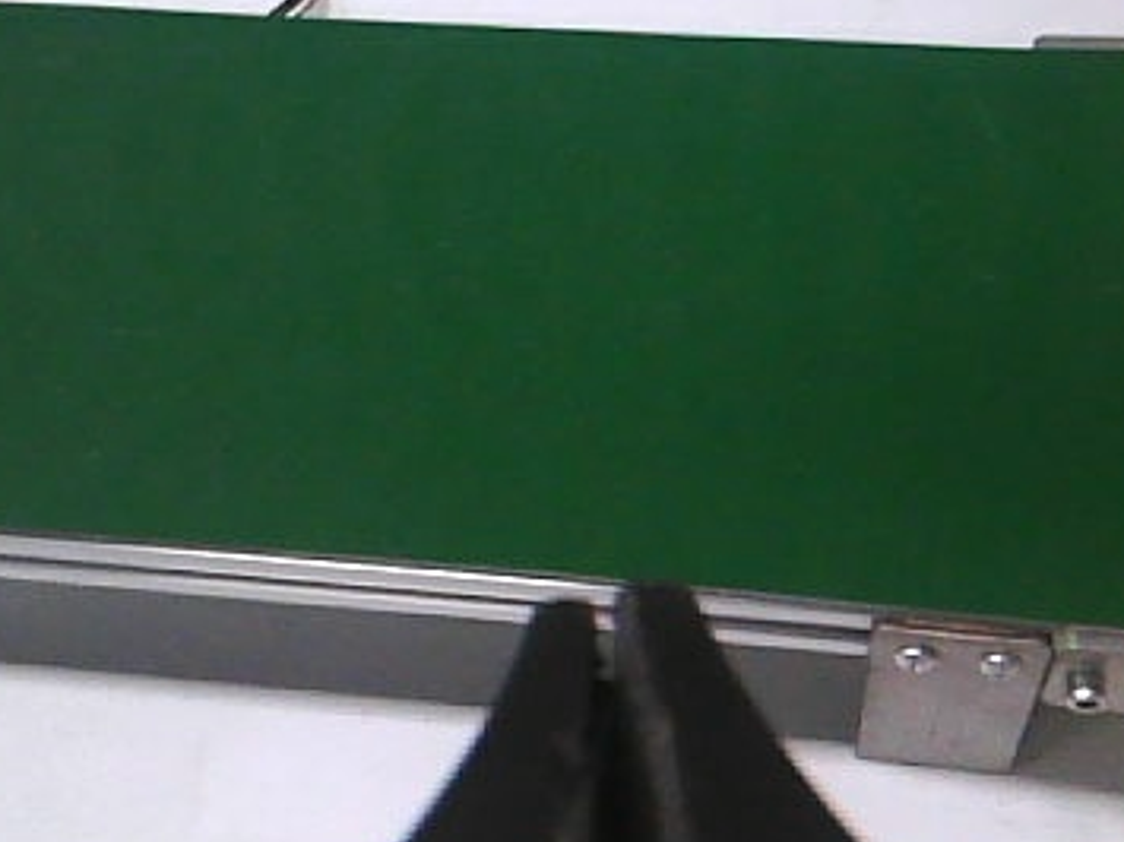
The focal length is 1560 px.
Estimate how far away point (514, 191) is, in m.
0.360
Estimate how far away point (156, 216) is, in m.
0.363
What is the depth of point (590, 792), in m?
0.085
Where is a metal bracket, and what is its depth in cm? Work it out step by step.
Location: (948, 704)
Endpoints: (869, 685), (1033, 703)
Apparent size = √((1033 − 869)² + (703 − 685)²) = 165 px
Actual size ≈ 3.2 cm
Distance from the camera = focal length × actual size / apparent size = 1560 × 3.2 / 165 = 30.3 cm
